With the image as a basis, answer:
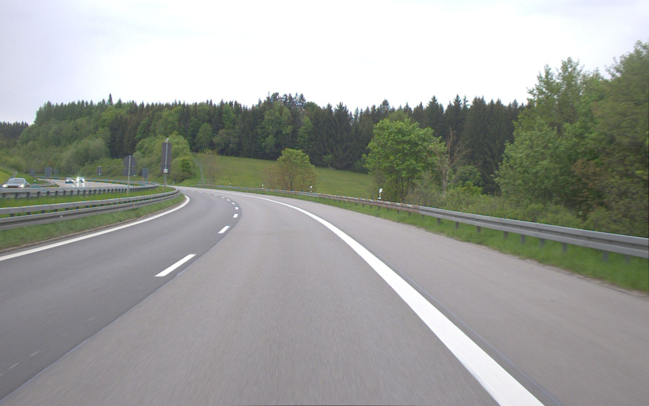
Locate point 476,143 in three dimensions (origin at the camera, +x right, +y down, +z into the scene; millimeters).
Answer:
(10504, -3727, 79200)

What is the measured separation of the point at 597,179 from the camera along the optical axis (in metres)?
47.2

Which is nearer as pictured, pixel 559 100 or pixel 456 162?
pixel 559 100

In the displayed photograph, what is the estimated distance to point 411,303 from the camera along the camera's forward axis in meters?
15.1

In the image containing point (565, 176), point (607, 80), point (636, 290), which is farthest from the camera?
point (607, 80)

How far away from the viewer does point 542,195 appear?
48.0 metres

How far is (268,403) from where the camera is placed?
8.12 metres

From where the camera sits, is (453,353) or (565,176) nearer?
(453,353)

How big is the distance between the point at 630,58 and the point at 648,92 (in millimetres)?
6916

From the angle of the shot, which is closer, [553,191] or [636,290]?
[636,290]

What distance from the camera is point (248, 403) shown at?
26.8 feet

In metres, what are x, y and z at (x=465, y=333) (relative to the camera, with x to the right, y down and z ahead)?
(1.50, 1.39, 12.10)

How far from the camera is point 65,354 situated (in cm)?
1046

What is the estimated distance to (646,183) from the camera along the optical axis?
38.4 metres

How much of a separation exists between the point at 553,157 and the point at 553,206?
2372 mm

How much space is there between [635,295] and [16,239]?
15487 mm

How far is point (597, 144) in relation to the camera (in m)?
43.0

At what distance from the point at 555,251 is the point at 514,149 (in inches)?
1012

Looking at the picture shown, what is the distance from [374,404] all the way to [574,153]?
1619 inches

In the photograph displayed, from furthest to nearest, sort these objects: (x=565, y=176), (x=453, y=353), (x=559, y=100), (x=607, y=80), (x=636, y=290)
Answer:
1. (x=559, y=100)
2. (x=607, y=80)
3. (x=565, y=176)
4. (x=636, y=290)
5. (x=453, y=353)

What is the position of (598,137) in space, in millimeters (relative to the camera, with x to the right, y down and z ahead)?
(11470, -2521, 48197)

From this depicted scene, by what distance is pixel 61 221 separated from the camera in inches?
1333

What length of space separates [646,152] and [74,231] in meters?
20.2
